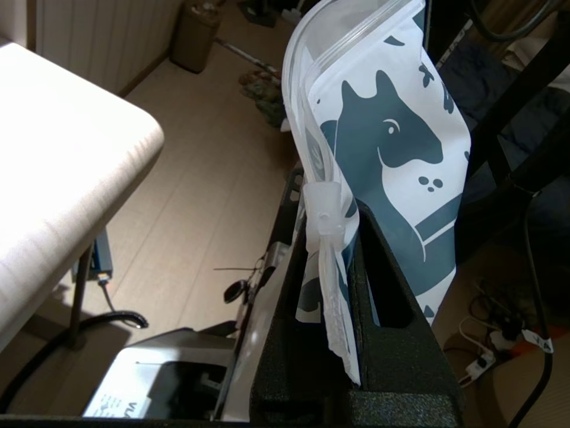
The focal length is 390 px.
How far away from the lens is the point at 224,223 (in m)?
1.389

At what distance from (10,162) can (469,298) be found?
5.682 ft

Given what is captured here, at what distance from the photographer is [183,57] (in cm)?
187.7

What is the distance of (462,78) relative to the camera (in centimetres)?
169.8

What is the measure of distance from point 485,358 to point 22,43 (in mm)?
1563

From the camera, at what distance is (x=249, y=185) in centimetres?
157.4

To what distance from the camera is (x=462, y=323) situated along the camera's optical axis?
1535 mm

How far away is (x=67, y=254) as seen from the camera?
367mm

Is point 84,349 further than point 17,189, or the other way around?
point 84,349

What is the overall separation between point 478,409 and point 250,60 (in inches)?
79.48

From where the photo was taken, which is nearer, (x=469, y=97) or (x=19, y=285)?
(x=19, y=285)

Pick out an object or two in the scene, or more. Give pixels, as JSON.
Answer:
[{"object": "zip slider", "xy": [323, 208]}]

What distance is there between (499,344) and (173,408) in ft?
4.114

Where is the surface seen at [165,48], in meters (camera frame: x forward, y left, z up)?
(1.802, 0.547, 0.761)

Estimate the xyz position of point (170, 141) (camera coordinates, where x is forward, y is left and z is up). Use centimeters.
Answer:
(151.5, 44.1, 27.8)

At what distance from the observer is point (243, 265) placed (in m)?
1.314

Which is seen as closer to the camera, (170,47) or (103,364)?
(103,364)

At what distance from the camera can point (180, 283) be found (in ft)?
3.810
